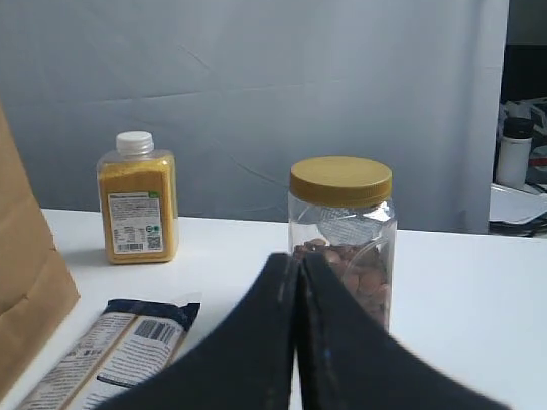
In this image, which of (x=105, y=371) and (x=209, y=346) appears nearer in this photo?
(x=209, y=346)

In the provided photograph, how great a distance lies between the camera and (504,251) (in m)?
0.65

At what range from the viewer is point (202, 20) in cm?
89.4

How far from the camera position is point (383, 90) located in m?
0.89

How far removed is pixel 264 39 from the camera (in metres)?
0.89

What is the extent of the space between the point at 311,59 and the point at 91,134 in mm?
462

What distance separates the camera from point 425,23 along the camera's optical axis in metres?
0.83

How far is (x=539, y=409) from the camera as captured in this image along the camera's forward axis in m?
0.40

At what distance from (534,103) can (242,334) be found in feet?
12.34

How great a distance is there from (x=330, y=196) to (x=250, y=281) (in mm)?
204

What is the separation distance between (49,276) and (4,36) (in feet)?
2.24

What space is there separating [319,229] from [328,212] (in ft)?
0.06

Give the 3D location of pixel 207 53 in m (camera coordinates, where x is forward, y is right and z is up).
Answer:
(0.914, -0.124, 0.281)

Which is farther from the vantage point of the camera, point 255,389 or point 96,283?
point 96,283

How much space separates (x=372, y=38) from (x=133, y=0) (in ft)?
1.44

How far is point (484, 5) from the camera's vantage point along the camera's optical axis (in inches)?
31.80

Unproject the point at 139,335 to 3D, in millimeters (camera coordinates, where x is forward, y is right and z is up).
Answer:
(458, -119, -116)

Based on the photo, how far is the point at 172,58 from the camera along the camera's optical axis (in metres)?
0.93

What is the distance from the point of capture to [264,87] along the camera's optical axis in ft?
3.02

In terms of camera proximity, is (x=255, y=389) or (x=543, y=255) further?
(x=543, y=255)

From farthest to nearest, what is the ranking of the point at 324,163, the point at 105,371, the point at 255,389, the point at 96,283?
the point at 96,283, the point at 324,163, the point at 105,371, the point at 255,389

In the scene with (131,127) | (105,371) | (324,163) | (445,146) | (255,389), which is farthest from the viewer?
(131,127)

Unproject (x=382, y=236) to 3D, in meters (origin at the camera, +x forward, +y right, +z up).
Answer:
(0.432, 0.095, -0.027)
